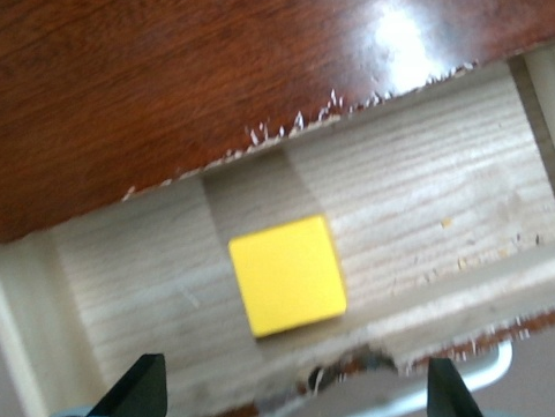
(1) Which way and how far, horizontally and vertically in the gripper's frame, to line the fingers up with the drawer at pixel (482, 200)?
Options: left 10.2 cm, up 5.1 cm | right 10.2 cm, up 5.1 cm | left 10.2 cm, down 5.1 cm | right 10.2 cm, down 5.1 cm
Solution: right 10.2 cm, up 5.1 cm
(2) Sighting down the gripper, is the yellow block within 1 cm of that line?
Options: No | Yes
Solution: No
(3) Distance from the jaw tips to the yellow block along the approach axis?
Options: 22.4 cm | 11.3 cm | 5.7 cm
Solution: 5.7 cm
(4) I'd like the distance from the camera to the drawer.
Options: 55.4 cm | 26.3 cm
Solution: 26.3 cm
